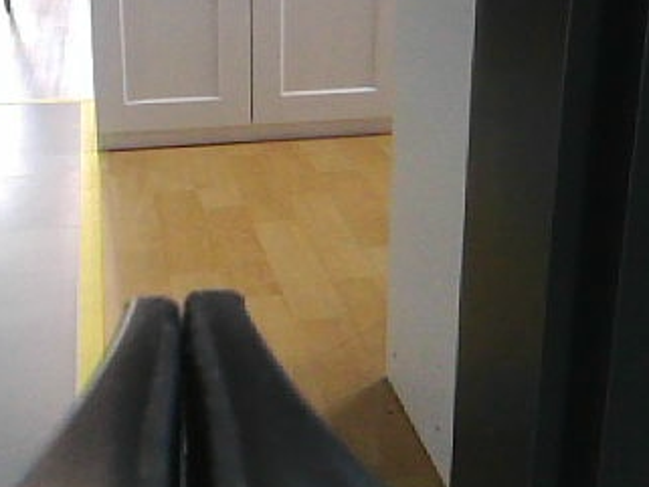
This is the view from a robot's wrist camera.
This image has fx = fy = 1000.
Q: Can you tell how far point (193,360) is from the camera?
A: 0.10 metres
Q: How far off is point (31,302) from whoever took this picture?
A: 1.84 metres
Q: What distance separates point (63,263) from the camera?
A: 1.96 metres
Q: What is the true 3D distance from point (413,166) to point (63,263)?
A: 0.83 metres
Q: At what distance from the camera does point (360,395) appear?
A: 1.64 metres
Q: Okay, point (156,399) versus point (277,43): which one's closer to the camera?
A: point (156,399)
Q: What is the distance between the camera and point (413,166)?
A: 1.47 metres
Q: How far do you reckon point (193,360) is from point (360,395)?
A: 1.56 metres
